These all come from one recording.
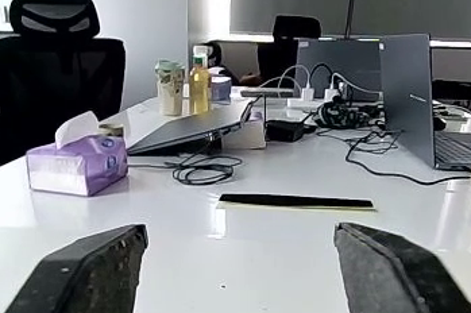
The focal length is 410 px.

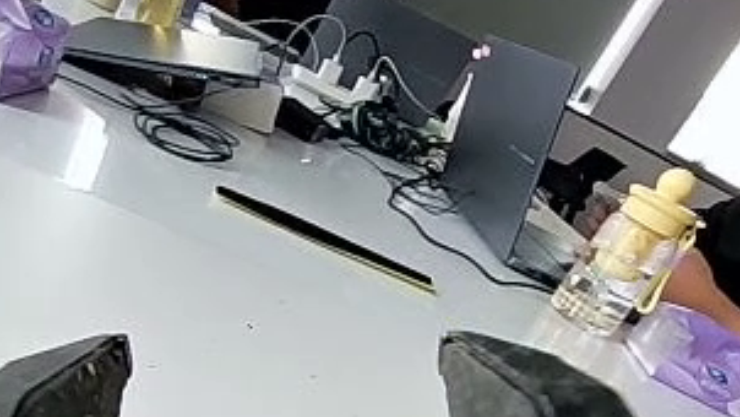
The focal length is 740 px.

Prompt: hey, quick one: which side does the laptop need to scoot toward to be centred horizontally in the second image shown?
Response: left

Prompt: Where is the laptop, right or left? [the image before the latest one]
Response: right

